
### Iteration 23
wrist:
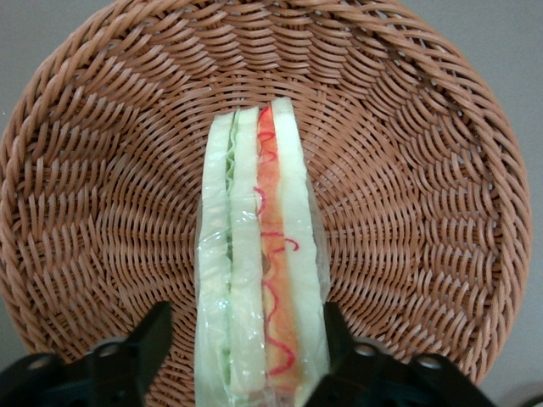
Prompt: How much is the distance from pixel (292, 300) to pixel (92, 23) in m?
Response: 0.158 m

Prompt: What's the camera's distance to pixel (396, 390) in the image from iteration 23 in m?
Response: 0.100 m


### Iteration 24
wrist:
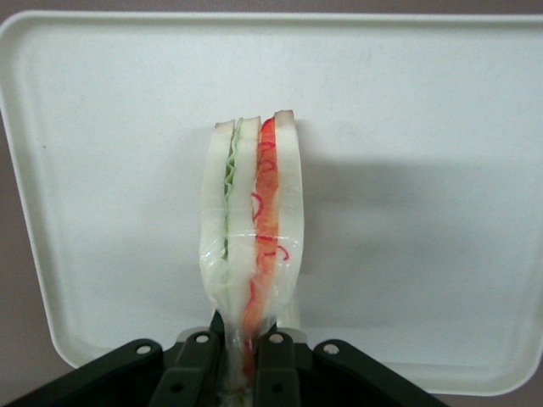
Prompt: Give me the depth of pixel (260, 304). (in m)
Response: 0.128 m

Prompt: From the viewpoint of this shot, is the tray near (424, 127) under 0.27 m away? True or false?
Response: True

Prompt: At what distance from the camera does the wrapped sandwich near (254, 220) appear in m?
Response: 0.138 m

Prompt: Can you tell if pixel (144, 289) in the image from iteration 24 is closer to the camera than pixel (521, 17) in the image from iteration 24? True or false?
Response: False

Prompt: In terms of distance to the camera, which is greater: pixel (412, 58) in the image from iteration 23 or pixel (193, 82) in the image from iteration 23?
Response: Pixel (193, 82) in the image from iteration 23

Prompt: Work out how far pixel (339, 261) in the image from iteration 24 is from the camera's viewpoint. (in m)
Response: 0.241 m

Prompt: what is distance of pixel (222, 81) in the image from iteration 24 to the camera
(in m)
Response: 0.209 m

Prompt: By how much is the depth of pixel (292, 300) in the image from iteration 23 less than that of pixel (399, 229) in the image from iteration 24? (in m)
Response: 0.106 m

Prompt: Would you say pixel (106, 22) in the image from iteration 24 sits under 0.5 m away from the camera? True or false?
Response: True

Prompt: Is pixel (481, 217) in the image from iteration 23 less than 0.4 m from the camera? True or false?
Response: True

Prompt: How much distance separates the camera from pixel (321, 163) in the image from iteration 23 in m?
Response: 0.212 m

